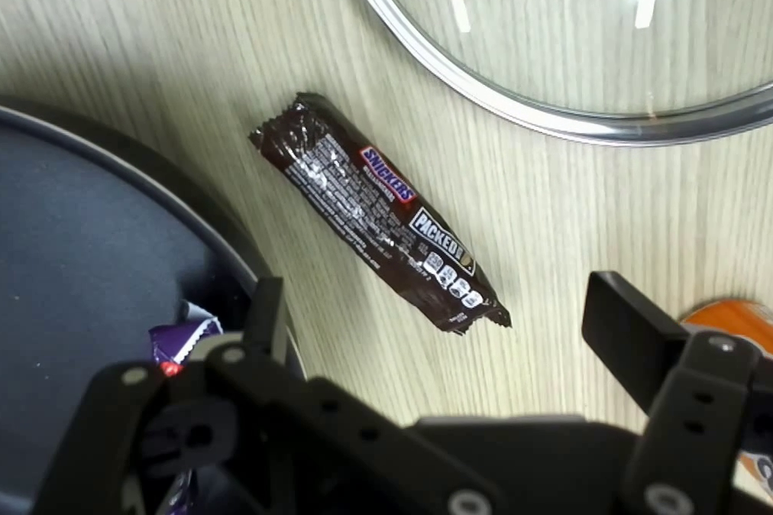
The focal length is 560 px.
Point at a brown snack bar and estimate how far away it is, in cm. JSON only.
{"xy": [350, 181], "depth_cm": 22.1}
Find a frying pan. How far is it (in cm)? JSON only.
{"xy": [28, 244], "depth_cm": 25.7}
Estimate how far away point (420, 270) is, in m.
0.236
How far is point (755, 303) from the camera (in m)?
0.269
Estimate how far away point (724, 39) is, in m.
0.223
